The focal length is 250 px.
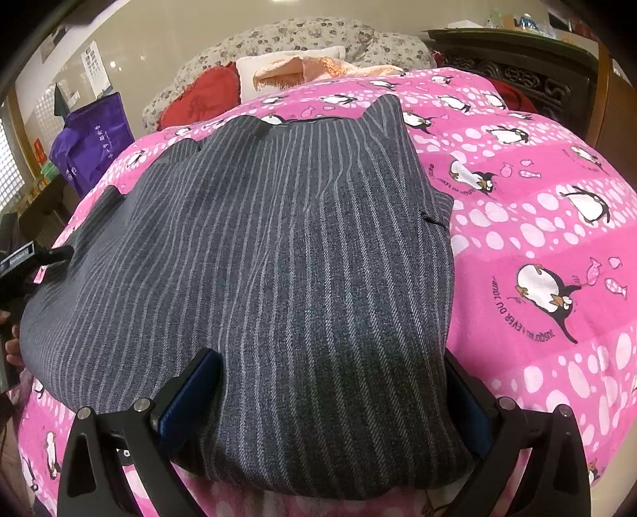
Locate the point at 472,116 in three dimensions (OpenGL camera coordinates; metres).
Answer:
(0.213, 0.232, -0.235)

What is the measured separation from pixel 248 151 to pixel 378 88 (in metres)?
0.267

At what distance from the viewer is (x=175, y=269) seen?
0.451 feet

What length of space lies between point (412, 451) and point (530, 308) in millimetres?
108

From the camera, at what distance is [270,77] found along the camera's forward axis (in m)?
0.576

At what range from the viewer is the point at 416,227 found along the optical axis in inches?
4.01

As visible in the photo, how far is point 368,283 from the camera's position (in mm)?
91

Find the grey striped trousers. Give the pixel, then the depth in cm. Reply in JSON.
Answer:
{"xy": [279, 259], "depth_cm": 10.9}

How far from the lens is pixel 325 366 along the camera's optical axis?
8.0cm

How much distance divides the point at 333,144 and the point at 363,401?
19.0cm

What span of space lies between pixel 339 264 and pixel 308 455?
7.2 cm

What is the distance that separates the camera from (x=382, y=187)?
11.3cm

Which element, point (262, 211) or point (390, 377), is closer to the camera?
point (390, 377)

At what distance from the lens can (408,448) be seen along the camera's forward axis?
0.203 ft

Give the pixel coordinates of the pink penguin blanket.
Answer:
(550, 223)

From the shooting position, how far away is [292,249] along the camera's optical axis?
0.108 meters

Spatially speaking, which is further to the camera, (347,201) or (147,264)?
(147,264)

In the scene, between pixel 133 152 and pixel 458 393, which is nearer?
pixel 458 393

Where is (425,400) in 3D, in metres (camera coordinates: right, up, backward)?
(0.036, -0.040, -0.071)
